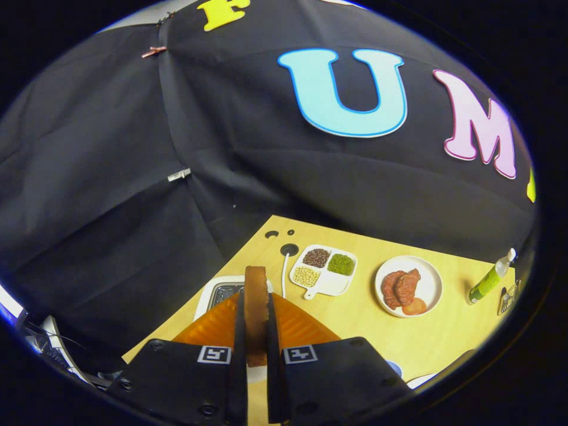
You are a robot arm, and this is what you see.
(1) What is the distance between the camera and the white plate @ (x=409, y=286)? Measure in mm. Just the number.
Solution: 371
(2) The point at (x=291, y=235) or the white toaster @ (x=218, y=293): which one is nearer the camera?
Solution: white toaster @ (x=218, y=293)
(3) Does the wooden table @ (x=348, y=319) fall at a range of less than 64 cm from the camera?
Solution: Yes
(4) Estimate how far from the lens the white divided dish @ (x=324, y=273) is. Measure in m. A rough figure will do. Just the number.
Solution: 0.47
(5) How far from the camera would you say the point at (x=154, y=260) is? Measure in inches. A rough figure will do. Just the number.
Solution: 27
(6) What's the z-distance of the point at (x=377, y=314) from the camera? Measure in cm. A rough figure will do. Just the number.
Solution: 35
